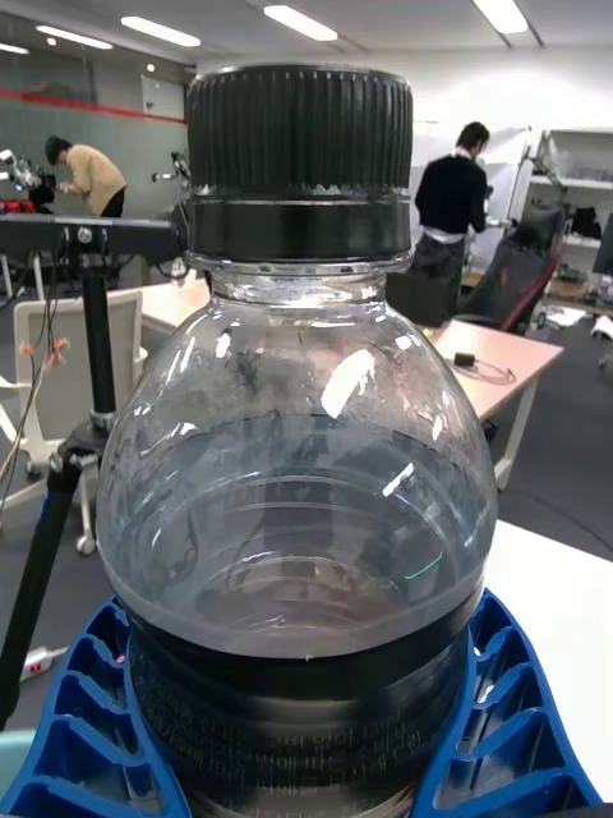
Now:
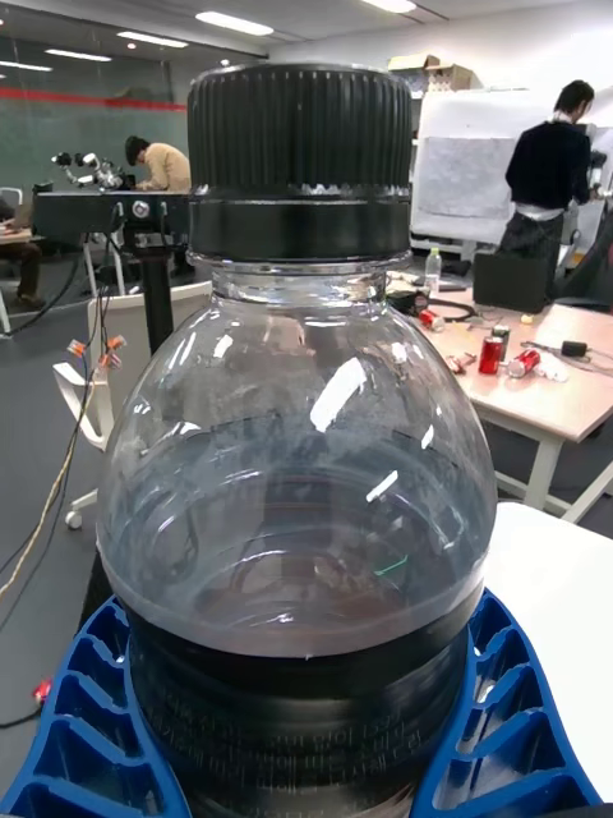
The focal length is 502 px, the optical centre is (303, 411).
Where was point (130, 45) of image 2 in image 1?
[50, 41]
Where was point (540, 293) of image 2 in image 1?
[441, 309]
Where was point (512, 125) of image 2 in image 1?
[422, 155]
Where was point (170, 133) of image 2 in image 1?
[93, 135]
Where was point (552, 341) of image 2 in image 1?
[447, 353]
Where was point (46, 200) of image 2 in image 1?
[1, 223]
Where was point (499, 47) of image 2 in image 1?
[413, 82]
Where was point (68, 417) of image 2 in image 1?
out of view
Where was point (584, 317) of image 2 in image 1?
[476, 332]
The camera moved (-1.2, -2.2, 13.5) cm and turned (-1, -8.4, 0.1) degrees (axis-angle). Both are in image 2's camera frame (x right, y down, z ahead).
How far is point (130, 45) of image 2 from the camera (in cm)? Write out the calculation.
Same point in image 1: (50, 41)
Lens distortion: small
Without the rotation = (50, 41) rotated by (1, 8.4, -0.1) degrees = (133, 50)
Disparity in y = 50 − 45 = 5 px, too small to triangulate
Estimated depth ≈ 633.8 cm
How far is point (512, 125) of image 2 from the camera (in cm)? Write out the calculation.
Same point in image 1: (422, 155)
Lens distortion: small
Without the rotation = (422, 155) rotated by (1, 8.4, -0.1) degrees = (504, 131)
Disparity in x = 504 − 512 = -8 px, too small to triangulate
Estimated depth ≈ 509.0 cm
